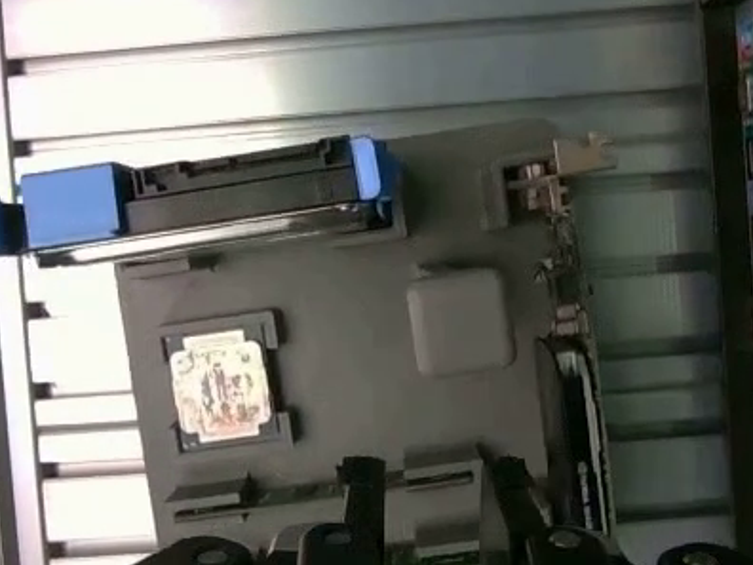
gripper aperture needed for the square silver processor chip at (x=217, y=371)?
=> About 1.7 in
